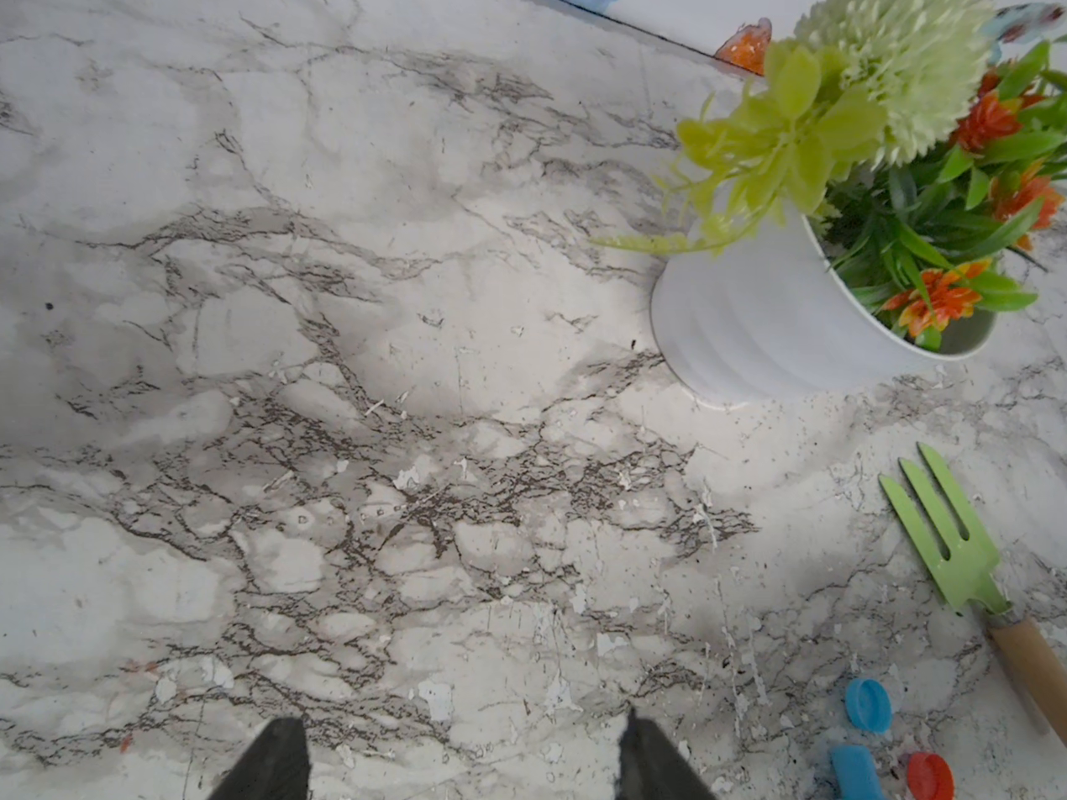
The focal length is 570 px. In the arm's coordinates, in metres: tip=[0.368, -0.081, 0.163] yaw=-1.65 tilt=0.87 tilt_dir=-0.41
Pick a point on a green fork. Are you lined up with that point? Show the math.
Green fork: pixel (943, 535)
Spot straight below the gripper: (325, 678)
Error right in the picture ≈ 0.394 m
Error up in the picture ≈ 0.070 m
Picture right, in the arm's axes = (cos(yaw), sin(yaw)) = (cos(-1.65), sin(-1.65)) = (-0.079, -0.997)
Picture up, in the arm's axes = (-sin(yaw), cos(yaw)) = (0.997, -0.079)
Move = error right · picture right + error up · picture up = 0.394 · (-0.079, -0.997) + 0.070 · (0.997, -0.079) = (0.039, -0.398) m
Goal = tip + move = (0.368, -0.081) + (0.039, -0.398) = (0.407, -0.479) m
Length of the move = √(0.039² + (-0.398)²) = 0.400 m
Lined up (within 0.02 m)? 0.400 ≥ 0.02, so no
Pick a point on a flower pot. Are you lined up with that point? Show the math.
Flower pot: pixel (768, 335)
Spot straight below the gripper: (325, 678)
Error right in the picture ≈ 0.178 m
Error up in the picture ≈ 0.135 m
Picture right, in the arm's axes = (cos(yaw), sin(yaw)) = (cos(-1.65), sin(-1.65)) = (-0.079, -0.997)
Picture up, in the arm's axes = (-sin(yaw), cos(yaw)) = (0.997, -0.079)
Move = error right · picture right + error up · picture up = 0.178 · (-0.079, -0.997) + 0.135 · (0.997, -0.079) = (0.121, -0.188) m
Goal = tip + move = (0.368, -0.081) + (0.121, -0.188) = (0.489, -0.269) m
Length of the move = √(0.121² + (-0.188)²) = 0.224 m
Lined up (within 0.02 m)? 0.224 ≥ 0.02, so no
